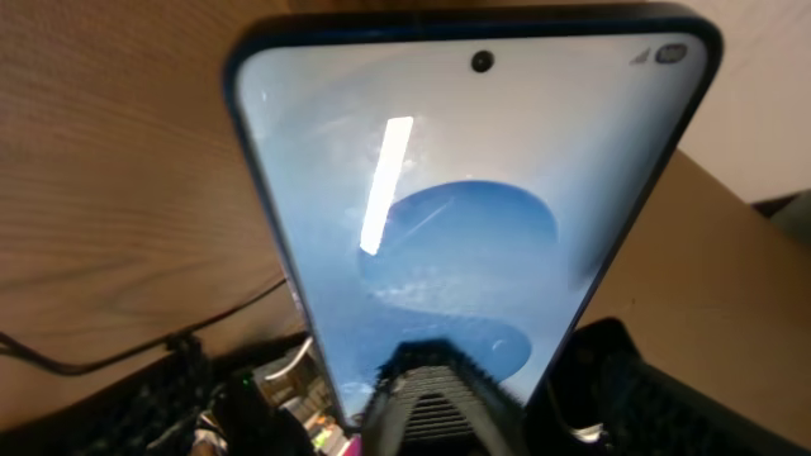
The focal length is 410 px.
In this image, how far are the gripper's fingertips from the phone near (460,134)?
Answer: 5.7cm from the fingertips.
